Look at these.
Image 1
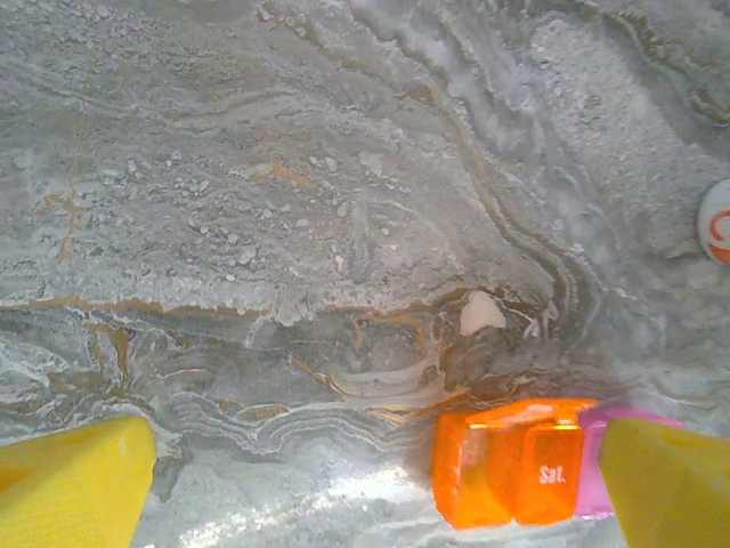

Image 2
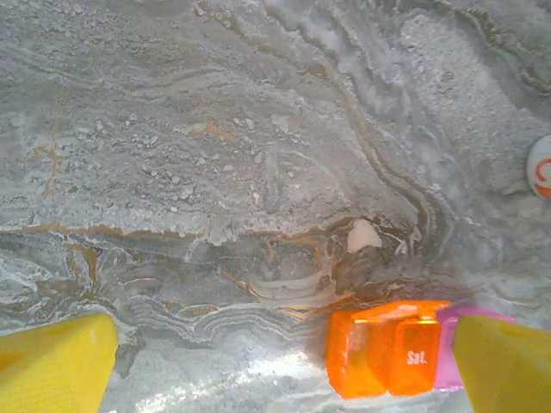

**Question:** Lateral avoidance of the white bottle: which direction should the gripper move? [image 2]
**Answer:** left

